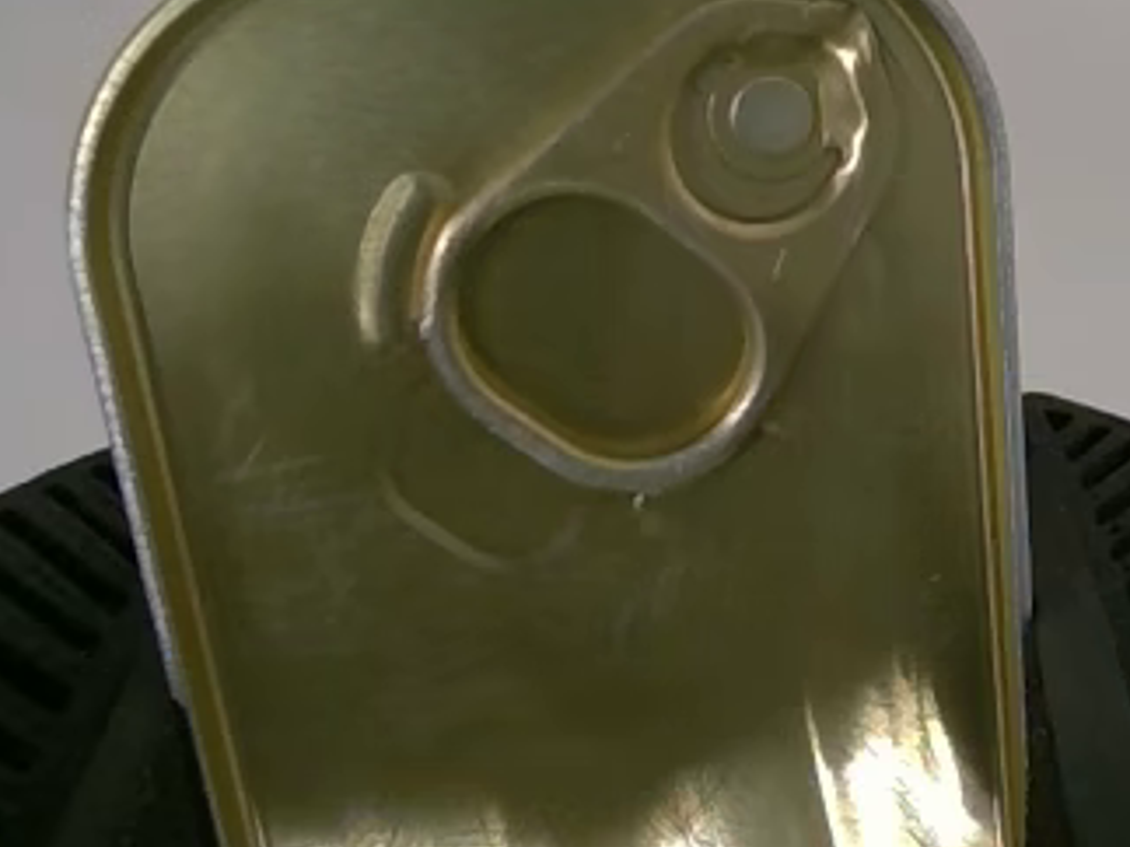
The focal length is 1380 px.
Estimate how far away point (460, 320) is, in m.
0.08
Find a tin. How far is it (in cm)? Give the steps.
Position in the image: (578, 554)
Edges: (148, 576), (1021, 528)
Apparent size = √((1021 - 148)² + (576 - 528)²) = 874 px
Real size ≈ 5.5 cm
Distance from the camera = focal length × real size / apparent size = 1380 × 5.5 / 874 = 8.7 cm
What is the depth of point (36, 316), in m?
0.23
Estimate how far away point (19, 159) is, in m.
0.22
